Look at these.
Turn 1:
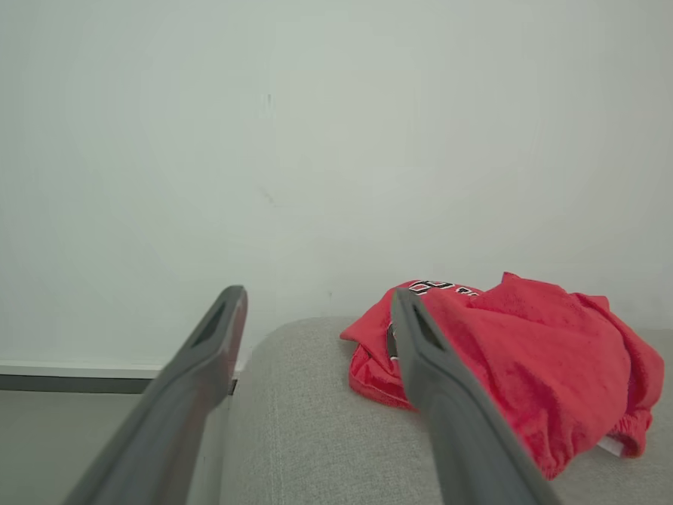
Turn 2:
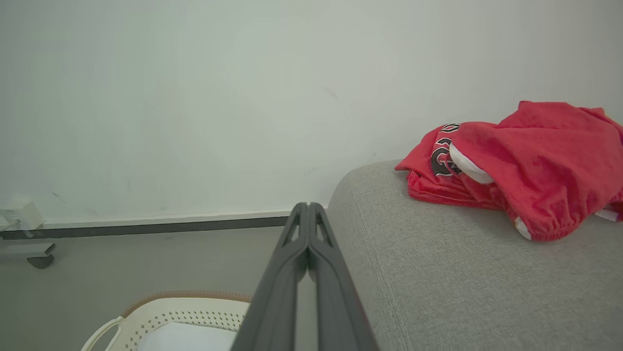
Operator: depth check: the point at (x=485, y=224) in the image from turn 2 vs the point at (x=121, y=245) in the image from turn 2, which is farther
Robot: The more distant is the point at (x=121, y=245) in the image from turn 2.
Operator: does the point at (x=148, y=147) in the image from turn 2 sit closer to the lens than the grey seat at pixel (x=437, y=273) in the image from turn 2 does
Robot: no
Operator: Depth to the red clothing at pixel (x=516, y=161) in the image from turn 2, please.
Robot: 0.244 m from the camera.
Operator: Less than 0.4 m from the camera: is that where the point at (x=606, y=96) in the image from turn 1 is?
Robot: no
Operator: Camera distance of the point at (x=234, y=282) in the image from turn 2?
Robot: Estimated at 0.660 m.
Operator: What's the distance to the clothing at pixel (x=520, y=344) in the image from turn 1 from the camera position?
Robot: Estimated at 0.275 m.
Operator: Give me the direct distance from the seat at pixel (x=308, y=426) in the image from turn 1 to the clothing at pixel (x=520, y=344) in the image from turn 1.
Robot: 0.185 m
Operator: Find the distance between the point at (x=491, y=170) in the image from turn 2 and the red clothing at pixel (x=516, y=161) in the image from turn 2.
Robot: Straight line: 0.026 m.
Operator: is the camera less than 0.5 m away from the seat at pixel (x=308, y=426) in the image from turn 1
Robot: yes
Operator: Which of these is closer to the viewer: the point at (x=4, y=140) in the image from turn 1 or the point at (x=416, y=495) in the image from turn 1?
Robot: The point at (x=416, y=495) in the image from turn 1 sits closer.
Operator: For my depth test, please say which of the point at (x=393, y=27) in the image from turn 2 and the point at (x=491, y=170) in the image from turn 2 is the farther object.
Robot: The point at (x=393, y=27) in the image from turn 2, I'd say.
